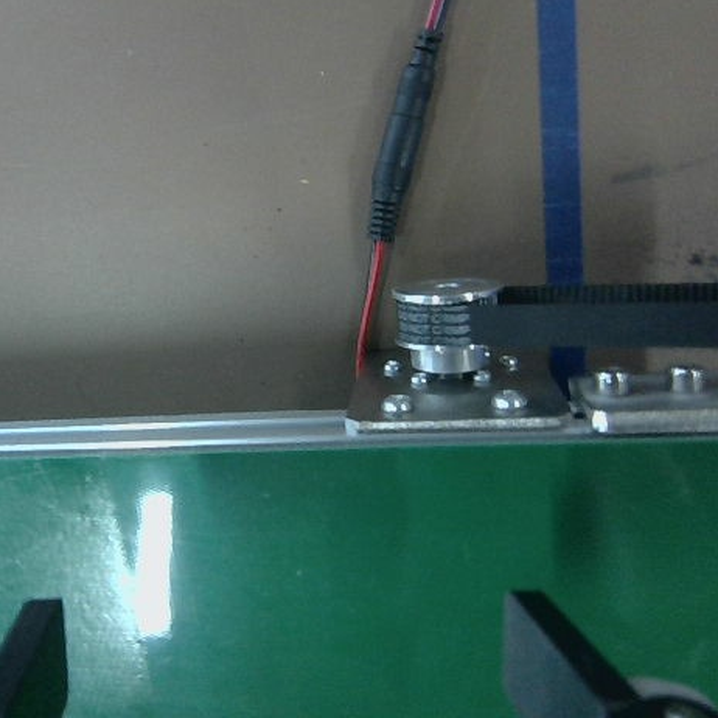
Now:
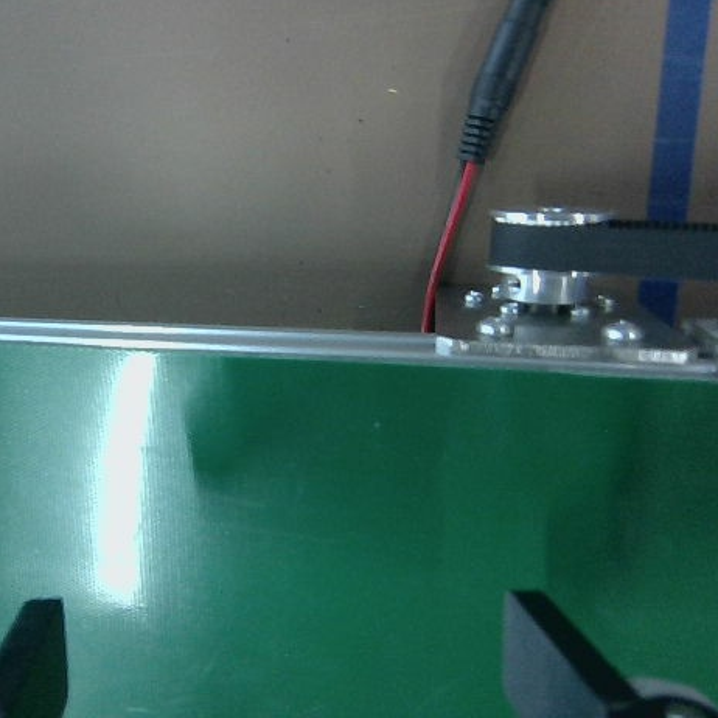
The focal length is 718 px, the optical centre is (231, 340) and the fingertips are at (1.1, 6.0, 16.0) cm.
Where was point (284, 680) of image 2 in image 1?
out of view
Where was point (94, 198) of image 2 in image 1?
[48, 298]
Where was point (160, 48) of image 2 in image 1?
[94, 160]
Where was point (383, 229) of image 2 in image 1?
[310, 305]
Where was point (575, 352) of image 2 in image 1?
[466, 424]
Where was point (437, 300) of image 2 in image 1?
[363, 370]
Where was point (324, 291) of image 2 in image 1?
[264, 365]
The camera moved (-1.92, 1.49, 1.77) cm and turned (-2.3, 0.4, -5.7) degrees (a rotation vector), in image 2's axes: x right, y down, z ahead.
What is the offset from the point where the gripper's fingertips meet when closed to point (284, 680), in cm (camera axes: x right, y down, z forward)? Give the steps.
Same point in image 1: out of view, so can't triangulate
Depth ≈ 17.3 cm
Right of the camera = (x − centre x) × depth / focal length = (284 − 231) × 17.3 / 718 = 1.3 cm
Down from the camera = (y − centre y) × depth / focal length = (680 − 340) × 17.3 / 718 = 8.2 cm
Offset = (right, down, depth) − fingertips = (1.3, 8.2, 17.3) − (1.1, 6.0, 16.0) = (0.2, 2.2, 1.3) cm
Between the fingers? no
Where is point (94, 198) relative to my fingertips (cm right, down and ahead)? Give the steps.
Same point in image 1: (48, 298)
Lens distortion: small
With the camera's turn undone = (48, 298) rotated by (2.3, -0.4, 5.7) degrees = (49, 251)
Shift in y = 251 − 198 = 53 px
Pixels from centre = 251 − 340 = -89 px
Depth = (focal length × move down − pixels from centre × move ahead) / shift = (718 × 1.49 − (-89) × 1.77) / 53 = (1069.82 − (-157.53)) / 53 = 1227.35 / 53 = 23.2 cm
Right of the camera = (x − centre x) × depth / focal length = (94 − 231) × 23.2 / 718 = -4.4 cm
Down from the camera = (y − centre y) × depth / focal length = (198 − 340) × 23.2 / 718 = -4.6 cm
Offset = (right, down, depth) − fingertips = (-4.4, -4.6, 23.2) − (1.1, 6.0, 16.0) = (-5.5, -10.6, 7.2) cm
Between the fingers? no
